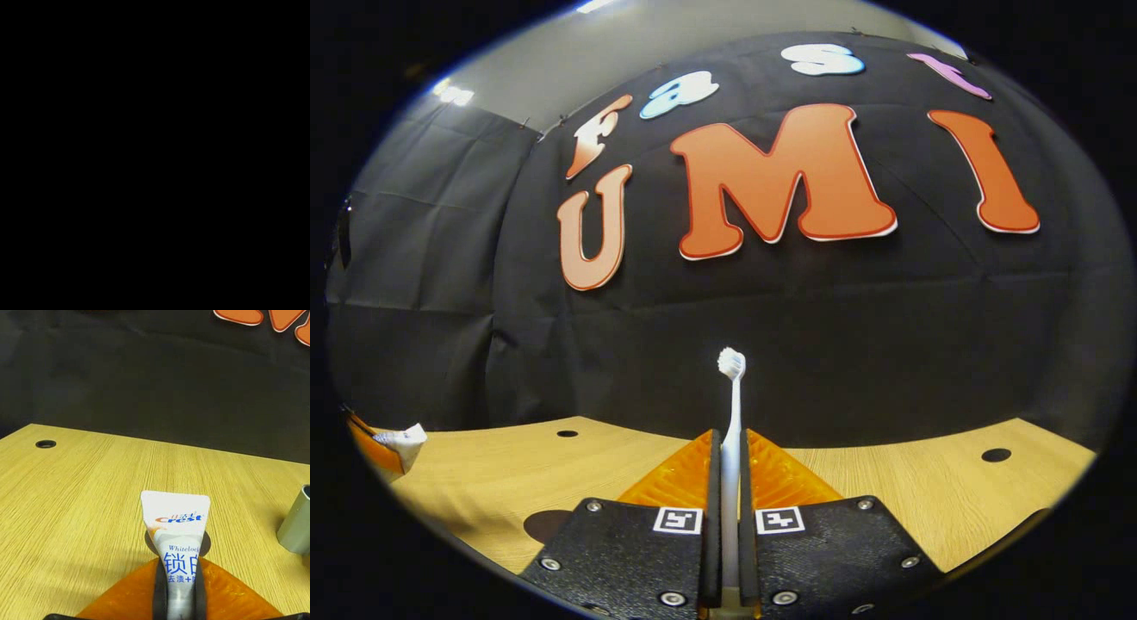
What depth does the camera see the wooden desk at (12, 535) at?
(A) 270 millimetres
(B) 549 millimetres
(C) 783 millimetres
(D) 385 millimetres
(A)
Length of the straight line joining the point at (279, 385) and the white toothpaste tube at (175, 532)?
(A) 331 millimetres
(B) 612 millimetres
(B)
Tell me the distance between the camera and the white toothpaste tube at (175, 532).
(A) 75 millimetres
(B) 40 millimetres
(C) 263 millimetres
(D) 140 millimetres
(D)
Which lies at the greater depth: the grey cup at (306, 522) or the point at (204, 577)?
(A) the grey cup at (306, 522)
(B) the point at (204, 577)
(A)
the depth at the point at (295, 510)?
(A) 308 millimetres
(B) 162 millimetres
(A)
